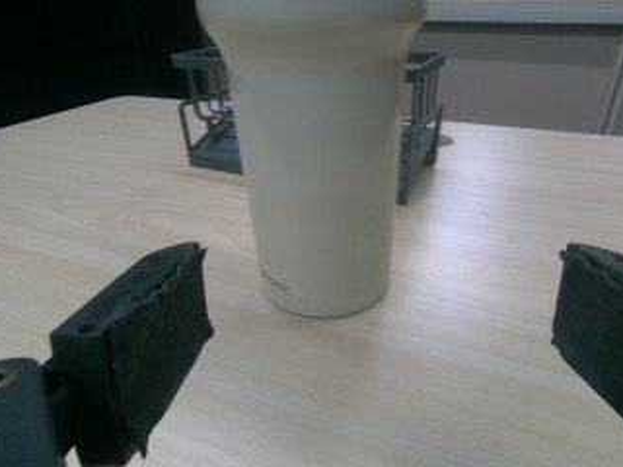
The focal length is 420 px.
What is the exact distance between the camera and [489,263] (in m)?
0.267

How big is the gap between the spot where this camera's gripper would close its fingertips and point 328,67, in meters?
0.085

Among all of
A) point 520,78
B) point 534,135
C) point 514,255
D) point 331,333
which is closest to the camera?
point 331,333

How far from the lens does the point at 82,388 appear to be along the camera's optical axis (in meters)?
0.063

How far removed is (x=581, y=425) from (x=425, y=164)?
0.288 metres

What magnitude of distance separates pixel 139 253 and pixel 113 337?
25.5cm

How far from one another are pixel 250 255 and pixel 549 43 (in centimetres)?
151.5

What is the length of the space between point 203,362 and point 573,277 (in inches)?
6.85

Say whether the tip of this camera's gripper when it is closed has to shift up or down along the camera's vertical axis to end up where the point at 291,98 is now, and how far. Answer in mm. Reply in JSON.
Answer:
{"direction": "up", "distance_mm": 60}

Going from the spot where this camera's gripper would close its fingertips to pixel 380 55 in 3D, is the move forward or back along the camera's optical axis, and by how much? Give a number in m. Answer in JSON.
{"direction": "forward", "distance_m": 0.053}

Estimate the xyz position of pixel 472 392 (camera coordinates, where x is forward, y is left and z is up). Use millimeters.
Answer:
(185, -72, -71)

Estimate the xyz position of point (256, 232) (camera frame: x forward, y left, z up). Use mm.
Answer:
(231, 29, 1)

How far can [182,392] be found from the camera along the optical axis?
0.194 m

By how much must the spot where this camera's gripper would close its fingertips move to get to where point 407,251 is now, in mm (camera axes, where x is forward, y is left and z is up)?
(173, -49, -6)

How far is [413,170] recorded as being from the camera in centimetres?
35.5

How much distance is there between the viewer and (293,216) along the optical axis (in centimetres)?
20.3

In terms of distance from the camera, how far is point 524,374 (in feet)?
0.626

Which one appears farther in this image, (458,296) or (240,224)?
(240,224)

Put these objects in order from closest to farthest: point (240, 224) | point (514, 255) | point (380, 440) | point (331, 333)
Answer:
point (380, 440) → point (331, 333) → point (514, 255) → point (240, 224)

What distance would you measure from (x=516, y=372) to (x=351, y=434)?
84 mm

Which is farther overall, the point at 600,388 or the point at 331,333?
the point at 331,333

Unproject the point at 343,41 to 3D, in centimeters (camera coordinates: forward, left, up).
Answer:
(15.3, -1.2, 7.0)

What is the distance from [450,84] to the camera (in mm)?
1560

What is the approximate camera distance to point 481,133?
1.622ft

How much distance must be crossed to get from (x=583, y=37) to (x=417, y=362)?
1564mm

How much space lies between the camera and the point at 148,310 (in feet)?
0.236

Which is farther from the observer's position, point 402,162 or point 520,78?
point 520,78
